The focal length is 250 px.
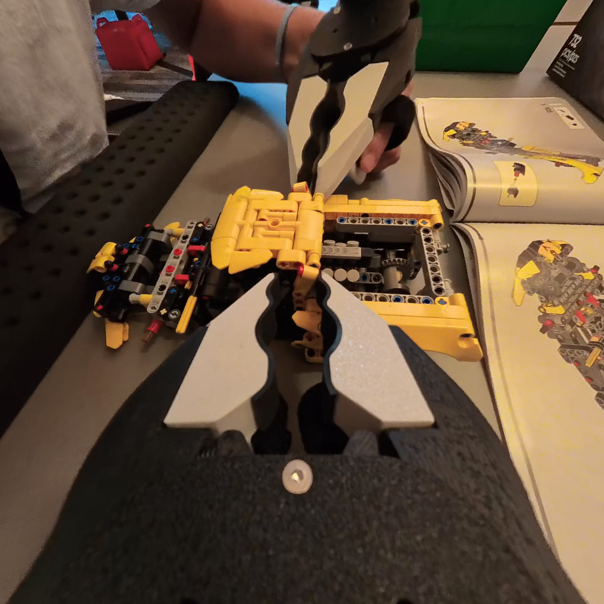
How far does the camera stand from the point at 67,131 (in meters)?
0.244

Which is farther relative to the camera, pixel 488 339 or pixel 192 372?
pixel 488 339

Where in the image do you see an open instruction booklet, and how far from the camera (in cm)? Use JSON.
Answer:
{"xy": [539, 294], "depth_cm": 17.4}

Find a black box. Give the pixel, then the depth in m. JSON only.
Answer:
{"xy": [581, 49], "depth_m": 0.331}

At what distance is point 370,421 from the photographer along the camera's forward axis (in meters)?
0.064

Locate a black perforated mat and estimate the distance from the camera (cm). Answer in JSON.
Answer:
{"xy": [98, 196], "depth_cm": 24.2}

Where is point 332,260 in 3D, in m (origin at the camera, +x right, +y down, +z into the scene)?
(0.020, -0.028, 0.168)

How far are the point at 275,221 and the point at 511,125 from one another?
14.21 inches

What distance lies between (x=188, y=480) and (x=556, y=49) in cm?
75.4

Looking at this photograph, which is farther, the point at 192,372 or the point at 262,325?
the point at 262,325

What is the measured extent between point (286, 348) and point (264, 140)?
11.03 inches

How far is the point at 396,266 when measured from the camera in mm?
175

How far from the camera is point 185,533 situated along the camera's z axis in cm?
4.3

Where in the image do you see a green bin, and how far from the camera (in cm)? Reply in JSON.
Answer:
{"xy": [474, 32], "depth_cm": 36.2}

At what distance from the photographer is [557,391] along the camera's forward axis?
15.3 cm

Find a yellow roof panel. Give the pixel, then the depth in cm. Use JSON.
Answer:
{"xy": [271, 228], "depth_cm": 14.5}

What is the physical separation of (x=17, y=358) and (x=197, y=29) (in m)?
0.414

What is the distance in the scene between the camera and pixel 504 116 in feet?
1.060

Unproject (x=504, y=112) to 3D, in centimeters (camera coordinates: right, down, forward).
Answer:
(26.3, -24.6, 32.9)

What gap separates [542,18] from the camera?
0.337 meters

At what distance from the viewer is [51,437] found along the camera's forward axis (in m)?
0.152

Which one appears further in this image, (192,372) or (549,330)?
(549,330)
